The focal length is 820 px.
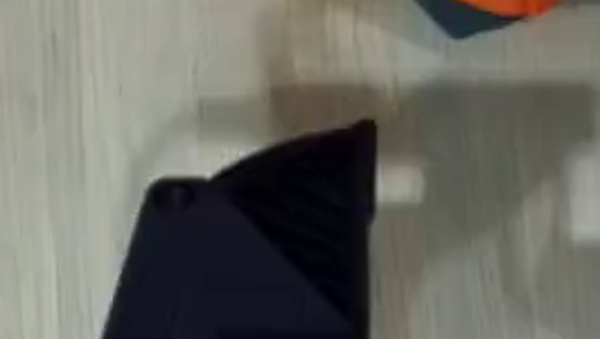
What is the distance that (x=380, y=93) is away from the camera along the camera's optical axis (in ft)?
1.13

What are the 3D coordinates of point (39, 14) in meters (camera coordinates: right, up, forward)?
(-0.113, 0.068, 0.365)

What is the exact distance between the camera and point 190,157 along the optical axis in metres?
0.36

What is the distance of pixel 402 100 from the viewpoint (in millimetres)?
344

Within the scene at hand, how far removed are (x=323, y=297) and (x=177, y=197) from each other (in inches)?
1.54

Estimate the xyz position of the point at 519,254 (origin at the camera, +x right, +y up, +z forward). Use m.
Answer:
(0.091, -0.035, 0.337)

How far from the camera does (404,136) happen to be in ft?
1.13

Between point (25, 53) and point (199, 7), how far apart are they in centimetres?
7.8

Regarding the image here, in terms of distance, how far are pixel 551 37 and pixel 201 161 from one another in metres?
0.16

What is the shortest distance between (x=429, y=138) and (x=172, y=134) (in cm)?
11.0

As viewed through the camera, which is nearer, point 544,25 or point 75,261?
point 544,25

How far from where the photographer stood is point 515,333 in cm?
33.8

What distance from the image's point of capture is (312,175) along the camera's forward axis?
17.0 cm

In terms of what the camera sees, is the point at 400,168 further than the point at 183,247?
Yes

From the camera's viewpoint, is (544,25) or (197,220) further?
(544,25)

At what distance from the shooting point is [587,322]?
1.095 ft

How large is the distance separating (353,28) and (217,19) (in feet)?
0.19

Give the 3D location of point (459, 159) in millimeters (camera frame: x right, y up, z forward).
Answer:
(67, 4, 341)

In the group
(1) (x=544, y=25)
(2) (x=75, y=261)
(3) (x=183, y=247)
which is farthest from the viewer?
(2) (x=75, y=261)

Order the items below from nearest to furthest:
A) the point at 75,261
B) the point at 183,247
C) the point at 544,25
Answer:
the point at 183,247, the point at 544,25, the point at 75,261

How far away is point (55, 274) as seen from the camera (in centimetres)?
36.4

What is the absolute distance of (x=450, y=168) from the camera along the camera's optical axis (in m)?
0.34

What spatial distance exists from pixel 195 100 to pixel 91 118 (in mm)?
45
